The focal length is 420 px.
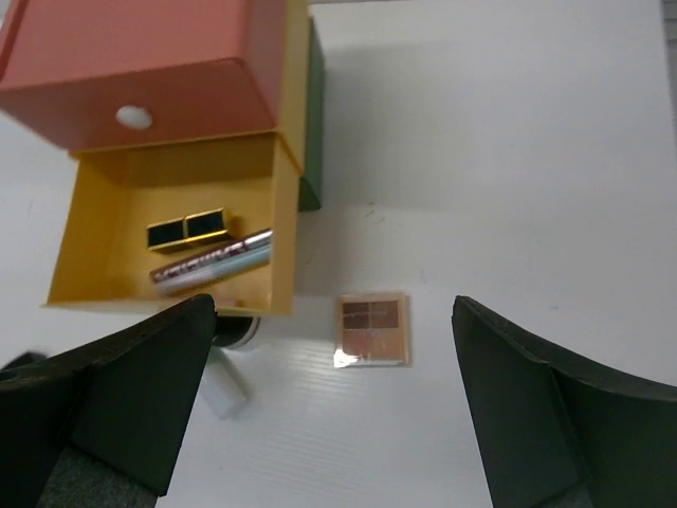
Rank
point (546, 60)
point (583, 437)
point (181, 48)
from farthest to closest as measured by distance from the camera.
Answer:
point (546, 60) → point (181, 48) → point (583, 437)

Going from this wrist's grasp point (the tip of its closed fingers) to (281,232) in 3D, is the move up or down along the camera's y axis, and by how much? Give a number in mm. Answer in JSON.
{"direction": "up", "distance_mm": 33}

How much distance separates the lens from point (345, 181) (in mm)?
451

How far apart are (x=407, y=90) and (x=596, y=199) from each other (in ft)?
0.758

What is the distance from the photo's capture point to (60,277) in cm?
32.9

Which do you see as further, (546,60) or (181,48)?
(546,60)

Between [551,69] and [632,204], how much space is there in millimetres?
174

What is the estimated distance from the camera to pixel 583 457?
66 mm

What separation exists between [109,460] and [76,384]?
0.071 feet

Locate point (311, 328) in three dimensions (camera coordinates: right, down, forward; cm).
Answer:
(-3.5, 7.6, 40.5)

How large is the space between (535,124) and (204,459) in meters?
0.468

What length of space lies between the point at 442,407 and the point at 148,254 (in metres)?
0.297

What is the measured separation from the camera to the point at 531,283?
0.382 meters

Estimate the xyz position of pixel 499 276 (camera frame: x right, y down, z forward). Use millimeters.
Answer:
(142, 24, 389)

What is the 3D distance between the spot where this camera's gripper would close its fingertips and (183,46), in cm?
20.0

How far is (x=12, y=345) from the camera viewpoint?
458mm

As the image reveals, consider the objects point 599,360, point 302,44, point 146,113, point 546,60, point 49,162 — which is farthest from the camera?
point 49,162

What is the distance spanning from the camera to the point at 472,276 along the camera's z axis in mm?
393

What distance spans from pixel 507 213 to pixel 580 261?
0.260 ft

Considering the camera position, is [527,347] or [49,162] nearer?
[527,347]

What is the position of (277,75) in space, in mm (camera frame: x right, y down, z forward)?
(-51, -128, 303)

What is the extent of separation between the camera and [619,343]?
352mm

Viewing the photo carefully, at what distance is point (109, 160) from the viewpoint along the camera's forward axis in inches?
14.83

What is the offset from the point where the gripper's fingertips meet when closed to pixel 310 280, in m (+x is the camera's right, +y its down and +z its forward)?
(-0.032, 0.011, 0.272)

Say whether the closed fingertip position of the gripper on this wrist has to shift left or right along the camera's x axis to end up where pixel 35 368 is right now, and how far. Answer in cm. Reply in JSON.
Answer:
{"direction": "left", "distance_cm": 5.6}

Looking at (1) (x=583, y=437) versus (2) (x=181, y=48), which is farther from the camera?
(2) (x=181, y=48)

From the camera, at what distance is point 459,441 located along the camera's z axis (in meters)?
0.350
